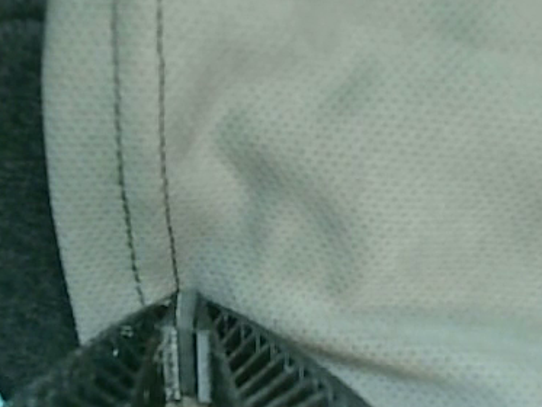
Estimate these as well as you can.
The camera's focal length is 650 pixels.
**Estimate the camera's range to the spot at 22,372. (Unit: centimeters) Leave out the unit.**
14.0

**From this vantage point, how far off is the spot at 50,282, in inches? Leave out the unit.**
5.4

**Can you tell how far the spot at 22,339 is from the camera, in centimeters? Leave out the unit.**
13.8

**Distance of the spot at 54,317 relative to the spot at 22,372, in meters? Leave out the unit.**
0.014

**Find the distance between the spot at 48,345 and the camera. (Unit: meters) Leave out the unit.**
0.139

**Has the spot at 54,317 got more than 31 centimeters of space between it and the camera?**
no

